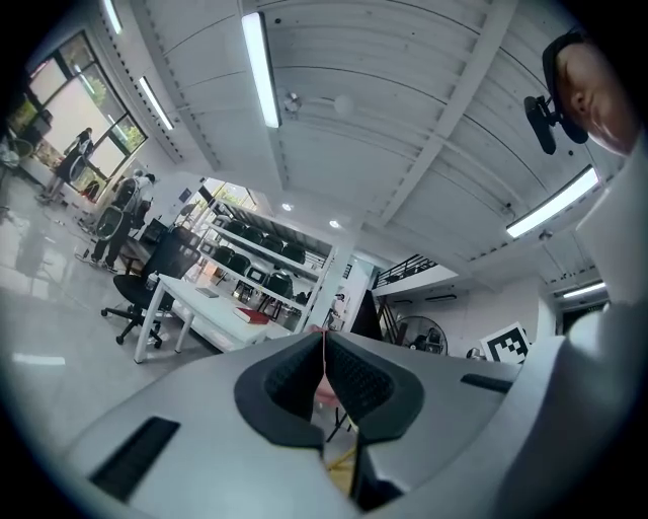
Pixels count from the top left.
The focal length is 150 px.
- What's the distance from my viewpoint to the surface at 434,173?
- 1540 millimetres
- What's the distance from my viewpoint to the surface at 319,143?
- 1863 millimetres
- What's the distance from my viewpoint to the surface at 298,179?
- 2731 millimetres
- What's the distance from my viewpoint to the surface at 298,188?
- 2935 millimetres
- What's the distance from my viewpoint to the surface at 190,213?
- 2050 millimetres
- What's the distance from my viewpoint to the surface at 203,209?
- 5353 millimetres
